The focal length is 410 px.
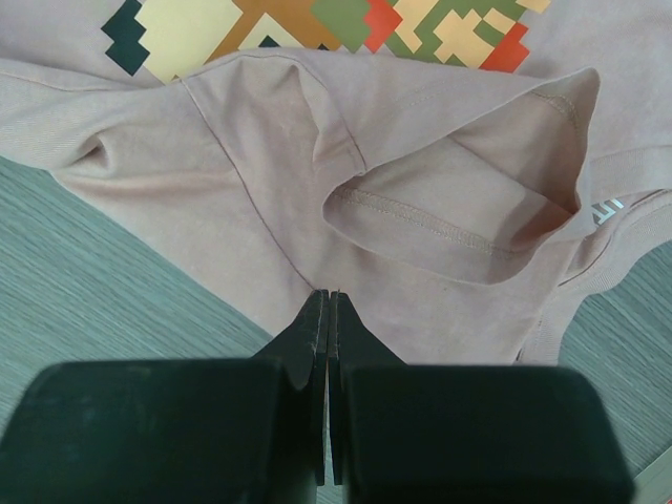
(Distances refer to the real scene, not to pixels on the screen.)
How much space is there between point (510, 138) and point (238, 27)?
137 millimetres

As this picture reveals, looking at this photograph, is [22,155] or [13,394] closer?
[22,155]

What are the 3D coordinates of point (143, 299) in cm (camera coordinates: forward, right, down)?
(20.9, -9.9, 2.5)

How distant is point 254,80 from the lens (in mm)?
179

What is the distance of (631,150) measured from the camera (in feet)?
0.666

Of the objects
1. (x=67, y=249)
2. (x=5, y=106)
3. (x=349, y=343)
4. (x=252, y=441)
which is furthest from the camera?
(x=67, y=249)

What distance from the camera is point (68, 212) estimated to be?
19.8 centimetres

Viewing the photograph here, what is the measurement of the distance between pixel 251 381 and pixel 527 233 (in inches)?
7.62

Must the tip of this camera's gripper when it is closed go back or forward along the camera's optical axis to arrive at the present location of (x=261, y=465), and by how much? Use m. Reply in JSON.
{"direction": "back", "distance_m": 0.113}

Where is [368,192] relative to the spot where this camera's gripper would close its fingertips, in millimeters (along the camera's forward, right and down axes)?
(37, 16, -45)

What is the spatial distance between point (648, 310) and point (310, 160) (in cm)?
20.9

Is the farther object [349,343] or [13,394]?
[13,394]

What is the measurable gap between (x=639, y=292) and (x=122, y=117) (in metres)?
0.277

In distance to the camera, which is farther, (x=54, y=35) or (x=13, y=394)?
(x=13, y=394)

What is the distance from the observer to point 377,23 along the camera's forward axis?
7.45 inches

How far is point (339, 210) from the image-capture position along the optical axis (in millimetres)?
184

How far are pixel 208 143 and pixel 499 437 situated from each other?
17.8cm

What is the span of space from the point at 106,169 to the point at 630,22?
24.9 centimetres

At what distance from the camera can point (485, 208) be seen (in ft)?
0.639

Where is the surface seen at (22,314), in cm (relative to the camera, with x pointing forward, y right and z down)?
(20.6, -16.0, 3.2)

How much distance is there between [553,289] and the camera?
21.0 cm

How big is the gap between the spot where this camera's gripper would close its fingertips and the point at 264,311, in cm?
6.2

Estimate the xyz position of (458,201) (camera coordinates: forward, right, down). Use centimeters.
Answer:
(19.2, 5.6, -2.4)

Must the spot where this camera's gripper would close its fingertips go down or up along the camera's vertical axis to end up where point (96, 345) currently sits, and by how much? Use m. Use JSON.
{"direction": "down", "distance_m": 0.031}

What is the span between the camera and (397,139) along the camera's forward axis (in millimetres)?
172

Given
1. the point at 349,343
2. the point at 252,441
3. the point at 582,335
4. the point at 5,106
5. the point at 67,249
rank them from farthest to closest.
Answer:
the point at 582,335, the point at 67,249, the point at 5,106, the point at 349,343, the point at 252,441

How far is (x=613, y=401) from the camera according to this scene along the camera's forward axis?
9.55 inches
